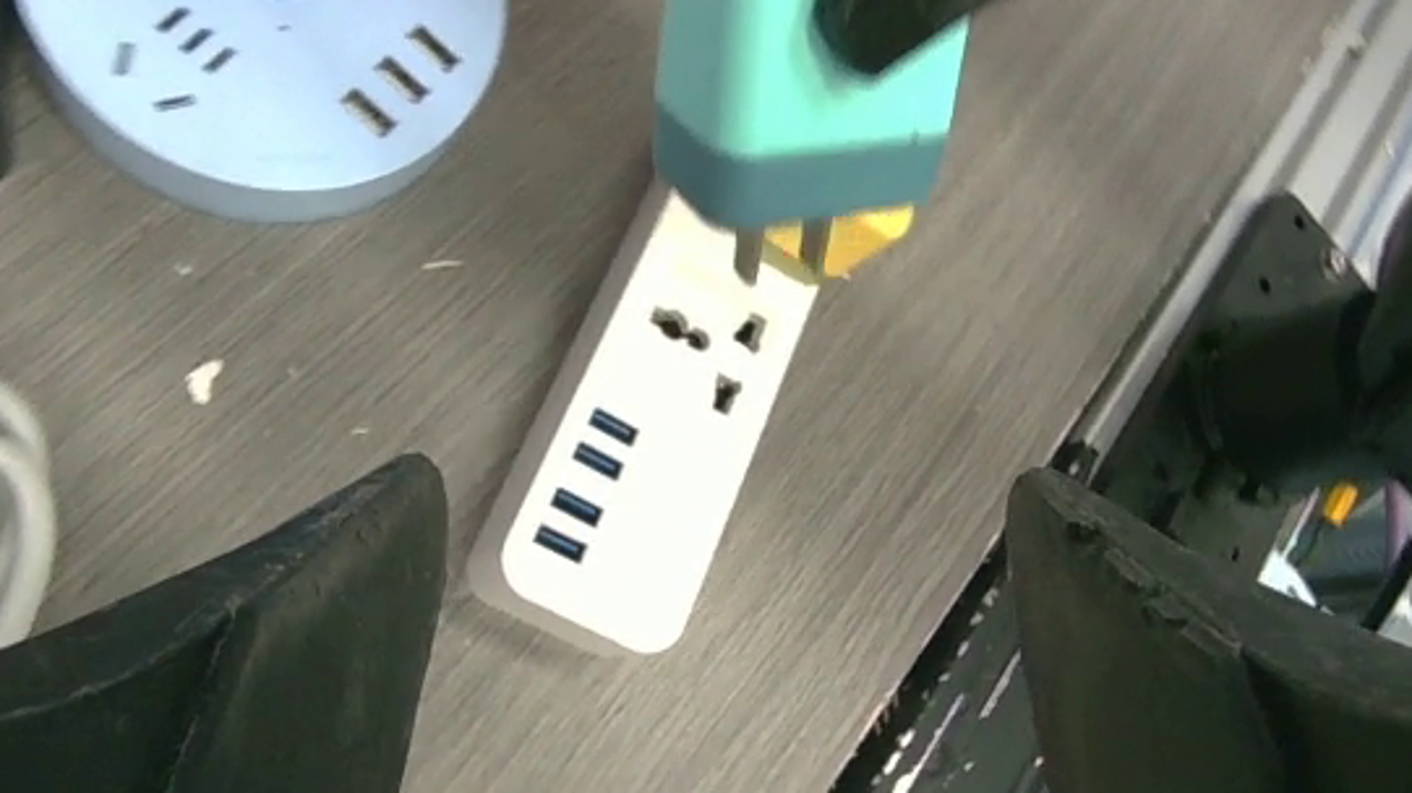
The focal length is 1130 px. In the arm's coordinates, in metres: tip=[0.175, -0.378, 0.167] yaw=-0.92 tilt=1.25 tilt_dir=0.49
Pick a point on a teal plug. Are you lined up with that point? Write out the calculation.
Teal plug: pixel (799, 144)
Where the gripper would land, going straight down: (450, 603)
Offset right in the image ~ 0.006 m
Offset up in the image ~ 0.046 m
Image right, in the arm's axes = (cos(yaw), sin(yaw)) = (cos(-0.92), sin(-0.92)) = (0.606, -0.796)
Image up, in the arm's axes = (-sin(yaw), cos(yaw)) = (0.796, 0.606)
Move = offset right * image right + offset up * image up = 0.006 * (0.606, -0.796) + 0.046 * (0.796, 0.606) = (0.040, 0.023) m
Target = tip + move = (0.175, -0.378) + (0.040, 0.023) = (0.215, -0.355) m
Length of the move = sqrt(0.040**2 + 0.023**2) = 0.046 m
Lined up (within 0.02 m)? 0.046 >= 0.02, so no
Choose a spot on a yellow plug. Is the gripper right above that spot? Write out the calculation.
Yellow plug: pixel (852, 249)
Where the gripper would land, going straight down: (450, 603)
Offset right in the image ~ 0.077 m
Offset up in the image ~ 0.085 m
Image right, in the arm's axes = (cos(yaw), sin(yaw)) = (cos(-0.92), sin(-0.92)) = (0.606, -0.796)
Image up, in the arm's axes = (-sin(yaw), cos(yaw)) = (0.796, 0.606)
Move = offset right * image right + offset up * image up = 0.077 * (0.606, -0.796) + 0.085 * (0.796, 0.606) = (0.114, -0.010) m
Target = tip + move = (0.175, -0.378) + (0.114, -0.010) = (0.289, -0.388) m
Length of the move = sqrt(0.114**2 + (-0.010)**2) = 0.114 m
Lined up (within 0.02 m)? 0.114 >= 0.02, so no
